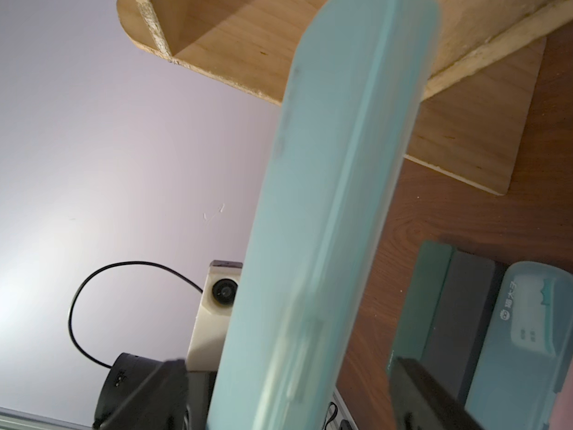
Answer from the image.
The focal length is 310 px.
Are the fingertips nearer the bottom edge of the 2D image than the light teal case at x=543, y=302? yes
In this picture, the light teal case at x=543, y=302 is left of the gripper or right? right
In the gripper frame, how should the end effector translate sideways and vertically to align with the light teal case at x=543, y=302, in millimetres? right 246 mm, down 119 mm
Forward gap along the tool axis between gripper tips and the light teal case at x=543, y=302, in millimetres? 158 mm
